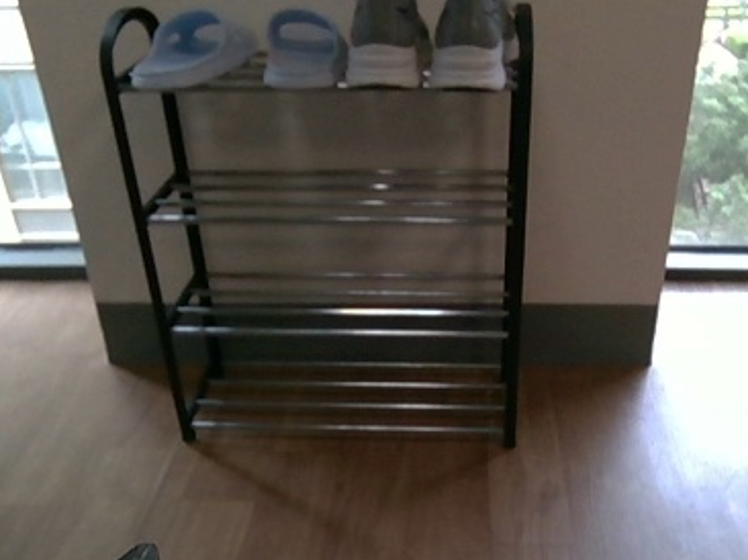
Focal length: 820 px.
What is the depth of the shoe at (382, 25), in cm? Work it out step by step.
Actual span ≈ 8.6 cm
Edge pixels: (353, 24), (426, 27)
Apparent span = sqrt((426 - 353)^2 + (27 - 24)^2) = 73 px
Depth = focal length * actual span / apparent span = 820 * 8.6 / 73 = 96.6 cm
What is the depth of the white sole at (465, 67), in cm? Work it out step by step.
Actual span ≈ 8.5 cm
Edge pixels: (432, 67), (503, 67)
Apparent span = 503 - 432 = 71 px
Depth = focal length * actual span / apparent span = 820 * 8.5 / 71 = 98.2 cm
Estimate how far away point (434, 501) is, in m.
1.146
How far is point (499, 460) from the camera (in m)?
1.222
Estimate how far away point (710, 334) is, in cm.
155.4
